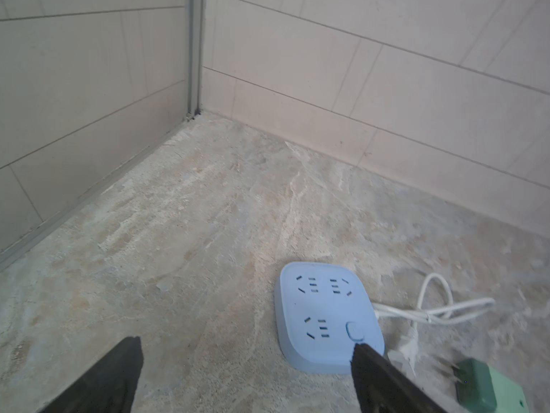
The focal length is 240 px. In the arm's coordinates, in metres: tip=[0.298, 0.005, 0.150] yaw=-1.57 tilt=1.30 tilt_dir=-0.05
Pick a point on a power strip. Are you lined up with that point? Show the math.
Power strip: at (324, 308)
Spot straight below the gripper: below the picture
Offset right in the picture ≈ 0.101 m
Offset up in the picture ≈ 0.080 m
Picture right, in the arm's axes = (cos(yaw), sin(yaw)) = (cos(-1.57), sin(-1.57)) = (0.001, -1.000)
Picture up, in the arm's axes = (-sin(yaw), cos(yaw)) = (1.000, 0.001)
Move = offset right · picture right + offset up · picture up = 0.101 · (0.001, -1.000) + 0.080 · (1.000, 0.001) = (0.080, -0.101) m
Goal = tip + move = (0.298, 0.005) + (0.080, -0.101) = (0.378, -0.096) m
Length of the move = √(0.080² + (-0.101)²) = 0.129 m
Lined up (within 0.02 m)? 0.129 ≥ 0.02, so no
